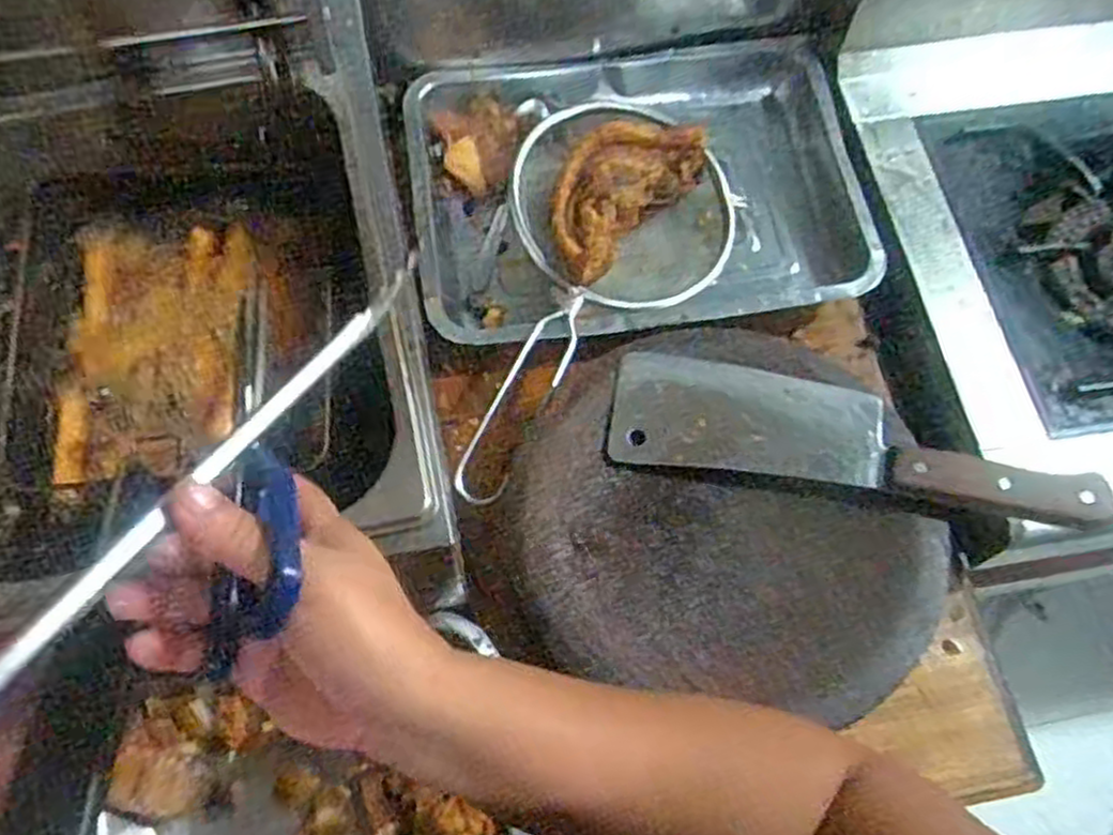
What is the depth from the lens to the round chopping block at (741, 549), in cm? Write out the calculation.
Edges: (502, 526), (950, 529)
Real size across the view ≈ 29.8 cm
Size in pixels = √((950 − 502)² + (529 − 526)²) = 448 px
Focal length ≈ 810 px
Distance from the camera = focal length × real size ÷ size in pixels = 810 × 29.8 ÷ 448 = 53.9 cm
